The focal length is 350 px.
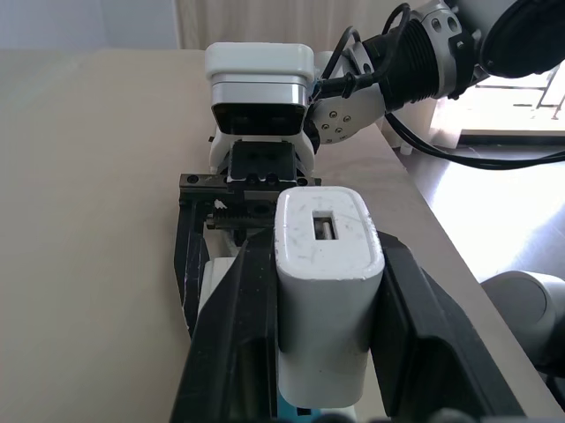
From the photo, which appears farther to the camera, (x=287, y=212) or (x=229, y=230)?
(x=229, y=230)

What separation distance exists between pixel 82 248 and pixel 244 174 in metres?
0.115

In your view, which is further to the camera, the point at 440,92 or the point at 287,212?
the point at 440,92

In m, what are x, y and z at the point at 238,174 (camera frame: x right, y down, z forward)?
(-0.023, -0.020, 0.182)

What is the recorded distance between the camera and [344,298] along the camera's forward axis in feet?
0.229

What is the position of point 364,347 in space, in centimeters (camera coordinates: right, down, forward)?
(1.8, 3.0, 7.8)

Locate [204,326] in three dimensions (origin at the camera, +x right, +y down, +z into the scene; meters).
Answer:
(-0.014, 0.020, 0.062)

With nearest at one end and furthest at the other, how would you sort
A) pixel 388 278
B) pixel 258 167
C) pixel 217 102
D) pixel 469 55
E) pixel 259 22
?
pixel 388 278 < pixel 217 102 < pixel 258 167 < pixel 469 55 < pixel 259 22

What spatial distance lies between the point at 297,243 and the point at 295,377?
3.4cm

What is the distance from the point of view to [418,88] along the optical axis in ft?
0.809

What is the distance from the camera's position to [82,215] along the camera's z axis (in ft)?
0.773

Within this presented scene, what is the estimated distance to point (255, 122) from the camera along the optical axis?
170 mm

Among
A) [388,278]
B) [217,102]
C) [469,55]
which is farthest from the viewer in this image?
[469,55]

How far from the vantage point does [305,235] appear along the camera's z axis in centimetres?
7.8

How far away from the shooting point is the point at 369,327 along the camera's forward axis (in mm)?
75

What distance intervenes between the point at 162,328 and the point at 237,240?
0.067m

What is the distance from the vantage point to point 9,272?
19.6 centimetres

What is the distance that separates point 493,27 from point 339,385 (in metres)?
0.240

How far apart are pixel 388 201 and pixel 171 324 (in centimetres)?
17.9

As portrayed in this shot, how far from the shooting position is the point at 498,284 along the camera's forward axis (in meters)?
0.349

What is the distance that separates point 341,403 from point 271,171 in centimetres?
12.1

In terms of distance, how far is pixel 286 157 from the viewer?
18.9 cm

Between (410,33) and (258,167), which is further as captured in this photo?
(410,33)
